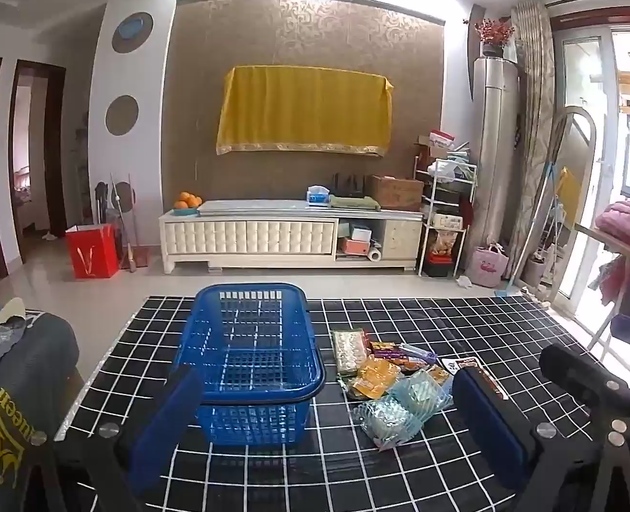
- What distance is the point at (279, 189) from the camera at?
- 6.8 ft
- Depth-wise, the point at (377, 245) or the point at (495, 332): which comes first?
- the point at (495, 332)
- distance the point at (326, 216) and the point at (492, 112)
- 4.7 ft
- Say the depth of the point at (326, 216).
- 6.0 ft
